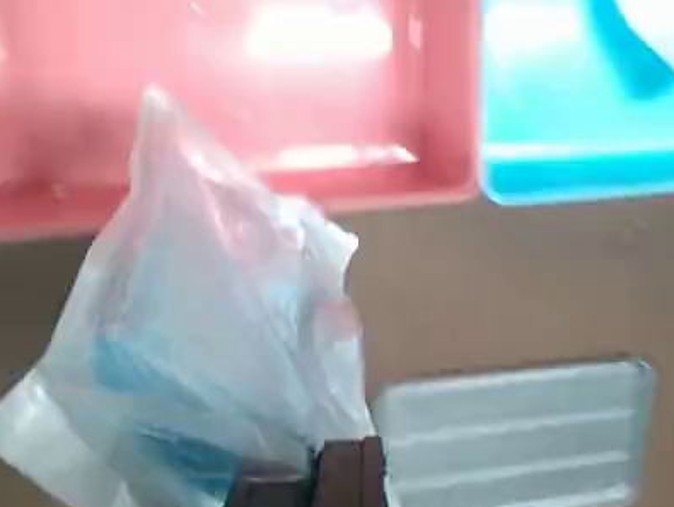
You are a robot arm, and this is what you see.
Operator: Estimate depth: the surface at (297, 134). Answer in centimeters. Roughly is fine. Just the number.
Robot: 46
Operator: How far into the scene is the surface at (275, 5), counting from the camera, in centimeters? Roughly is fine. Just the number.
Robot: 44
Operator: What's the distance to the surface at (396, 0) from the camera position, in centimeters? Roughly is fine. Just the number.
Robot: 45
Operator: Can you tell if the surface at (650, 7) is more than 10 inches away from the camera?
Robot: Yes.
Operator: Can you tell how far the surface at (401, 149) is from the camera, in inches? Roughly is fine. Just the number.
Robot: 19
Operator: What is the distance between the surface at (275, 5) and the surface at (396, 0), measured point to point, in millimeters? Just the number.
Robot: 81
